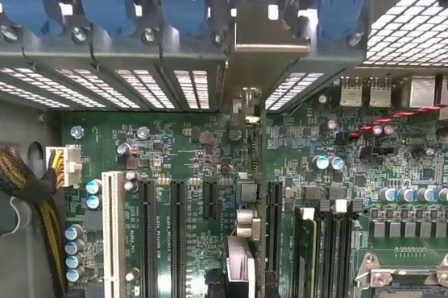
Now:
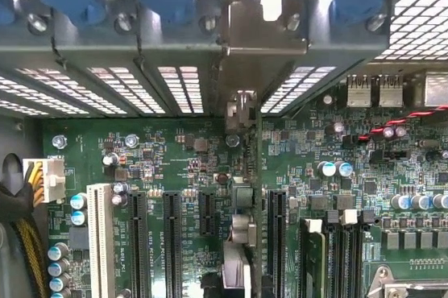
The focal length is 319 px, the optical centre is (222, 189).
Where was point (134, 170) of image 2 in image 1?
[145, 159]
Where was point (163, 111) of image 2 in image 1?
[172, 106]
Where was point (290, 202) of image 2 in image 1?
[286, 192]
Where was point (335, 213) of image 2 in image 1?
[327, 203]
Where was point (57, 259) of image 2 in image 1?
[73, 239]
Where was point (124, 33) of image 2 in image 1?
[149, 43]
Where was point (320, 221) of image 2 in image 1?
[312, 209]
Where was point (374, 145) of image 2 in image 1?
[364, 141]
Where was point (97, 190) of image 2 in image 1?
[111, 177]
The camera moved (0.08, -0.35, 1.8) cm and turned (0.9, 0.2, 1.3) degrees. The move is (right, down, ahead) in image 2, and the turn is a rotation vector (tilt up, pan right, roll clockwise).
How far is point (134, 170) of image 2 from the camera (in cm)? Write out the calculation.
Match in image 1: (145, 159)
Lens distortion: small
Corrected for the turn = (145, 159) rotated by (-0.9, -0.2, -1.3) degrees = (143, 166)
Parallax in x = 143 − 134 = 9 px, too small to triangulate
Estimated depth ≈ 18.5 cm
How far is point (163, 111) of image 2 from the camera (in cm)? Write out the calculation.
Match in image 1: (172, 106)
Lens distortion: small
Corrected for the turn = (172, 106) rotated by (-0.9, -0.2, -1.3) degrees = (169, 112)
Parallax in x = 169 − 163 = 6 px, too small to triangulate
Estimated depth ≈ 16.4 cm
